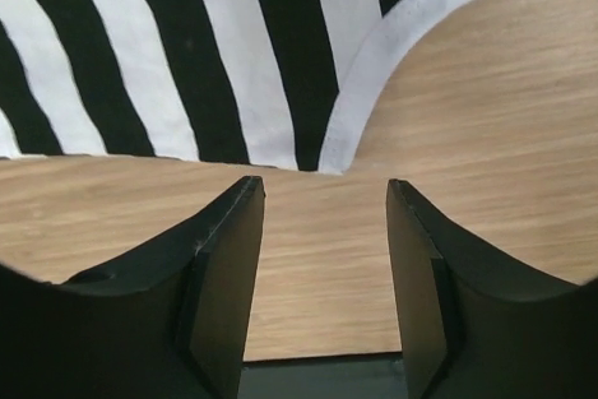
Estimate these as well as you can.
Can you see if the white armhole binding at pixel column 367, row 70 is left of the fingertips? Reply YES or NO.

NO

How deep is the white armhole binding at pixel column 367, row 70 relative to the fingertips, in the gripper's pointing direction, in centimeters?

approximately 4.2 centimeters

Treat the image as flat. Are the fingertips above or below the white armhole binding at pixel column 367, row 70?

below

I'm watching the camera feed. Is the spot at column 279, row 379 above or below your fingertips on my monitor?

below

